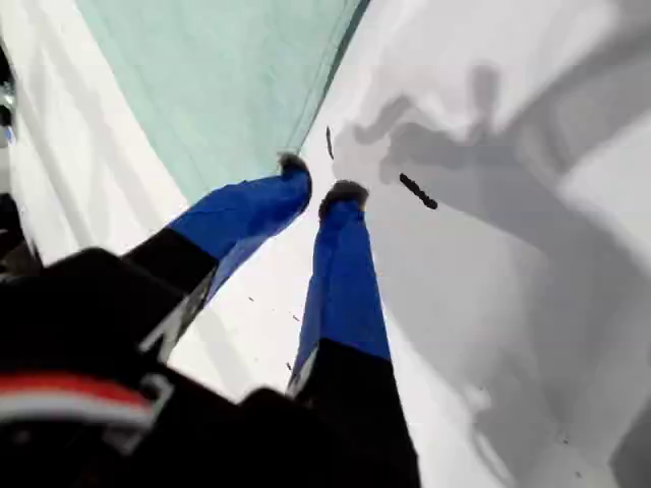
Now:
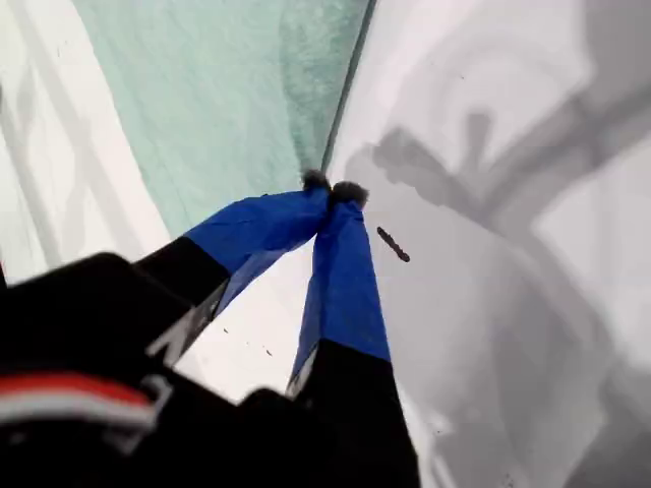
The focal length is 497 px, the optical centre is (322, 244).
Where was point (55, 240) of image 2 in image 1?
[83, 221]
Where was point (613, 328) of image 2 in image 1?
out of view
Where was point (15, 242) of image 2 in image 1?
[49, 227]
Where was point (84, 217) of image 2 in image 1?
[106, 194]
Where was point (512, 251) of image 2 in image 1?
[554, 179]
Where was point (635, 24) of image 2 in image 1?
out of view
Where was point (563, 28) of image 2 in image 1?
out of view
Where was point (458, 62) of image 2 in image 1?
out of view
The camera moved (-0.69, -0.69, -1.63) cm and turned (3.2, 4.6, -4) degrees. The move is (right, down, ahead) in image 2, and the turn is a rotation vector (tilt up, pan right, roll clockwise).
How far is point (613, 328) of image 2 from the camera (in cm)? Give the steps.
In image 1: out of view, so can't triangulate
Depth by eye ≈ 12.1 cm
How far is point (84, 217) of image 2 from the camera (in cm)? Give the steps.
In image 1: (106, 194)
Lens distortion: small
Without the rotation = (106, 194) rotated by (-3.2, -4.6, 4) degrees = (61, 204)
Parallax in x = 61 − 84 = -23 px
Pixels from centre = 61 − 322 = -261 px
Depth = (focal length × move right − pixels from centre × move ahead) ÷ parallax = (497 × (-0.69) − (-261) × (-1.63)) ÷ (-23) = (-342.93 − 425.43) ÷ (-23) = -768.36 ÷ (-23) = 33.4 cm
